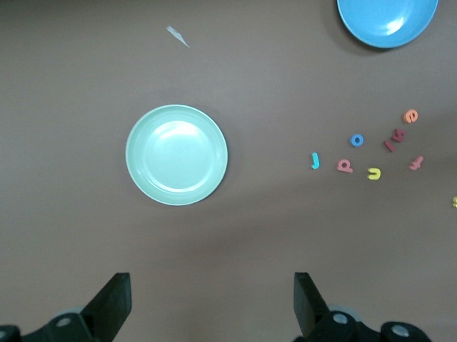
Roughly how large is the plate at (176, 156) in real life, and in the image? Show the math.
Real span ≈ 19.8 cm
Edge pixels: (126, 155), (227, 155)
Apparent span = 227 − 126 = 101 px
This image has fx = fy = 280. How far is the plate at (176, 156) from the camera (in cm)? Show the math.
Distance = focal length × real span ÷ apparent span = 280 × 19.8 ÷ 101 = 54.9 cm
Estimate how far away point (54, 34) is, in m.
0.527
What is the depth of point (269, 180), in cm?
57.9
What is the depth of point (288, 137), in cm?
57.0
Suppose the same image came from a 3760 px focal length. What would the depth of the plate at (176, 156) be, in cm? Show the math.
Distance = focal length × real span ÷ apparent span = 3760 × 19.8 ÷ 101 = 737.1 cm
